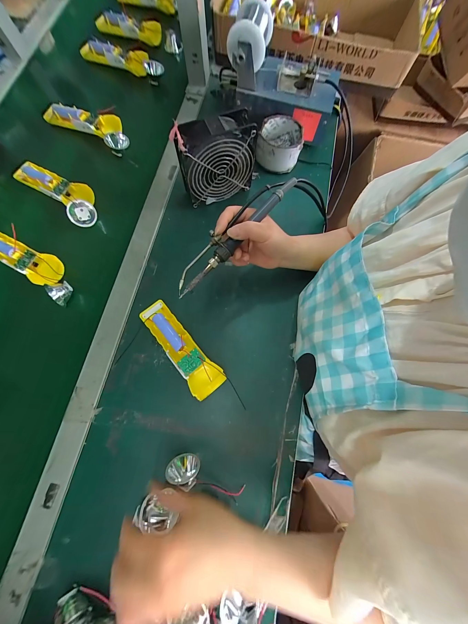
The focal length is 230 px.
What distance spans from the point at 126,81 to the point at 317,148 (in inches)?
18.79

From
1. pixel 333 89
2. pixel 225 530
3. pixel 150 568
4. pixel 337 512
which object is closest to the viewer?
pixel 150 568

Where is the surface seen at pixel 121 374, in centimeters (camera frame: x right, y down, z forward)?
(-17.2, 9.6, 34.7)

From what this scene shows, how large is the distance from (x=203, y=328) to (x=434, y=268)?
0.962 feet

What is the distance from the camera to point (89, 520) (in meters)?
0.295

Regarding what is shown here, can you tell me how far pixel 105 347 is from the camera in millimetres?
355

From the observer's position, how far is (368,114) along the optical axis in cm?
81.5

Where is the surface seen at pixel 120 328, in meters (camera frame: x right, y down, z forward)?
(-0.182, 0.026, 0.362)

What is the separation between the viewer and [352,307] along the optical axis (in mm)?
243

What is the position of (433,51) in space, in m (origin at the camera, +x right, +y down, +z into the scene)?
(0.687, -0.900, 0.781)

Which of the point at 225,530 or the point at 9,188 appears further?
the point at 9,188

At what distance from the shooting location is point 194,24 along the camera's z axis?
0.378 meters

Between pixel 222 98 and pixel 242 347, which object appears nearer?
pixel 242 347

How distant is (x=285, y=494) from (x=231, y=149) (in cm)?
51.0

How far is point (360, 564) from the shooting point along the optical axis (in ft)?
0.517

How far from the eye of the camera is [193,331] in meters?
0.373

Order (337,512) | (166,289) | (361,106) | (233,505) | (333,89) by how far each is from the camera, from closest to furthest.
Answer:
1. (233,505)
2. (166,289)
3. (333,89)
4. (337,512)
5. (361,106)

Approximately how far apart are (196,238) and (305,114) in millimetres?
310

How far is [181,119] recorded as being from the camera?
0.553 m

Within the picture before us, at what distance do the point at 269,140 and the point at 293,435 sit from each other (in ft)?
1.840

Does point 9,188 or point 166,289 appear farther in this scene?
point 9,188

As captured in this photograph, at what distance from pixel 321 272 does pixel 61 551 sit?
493 mm

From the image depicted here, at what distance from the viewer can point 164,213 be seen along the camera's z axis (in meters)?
0.420
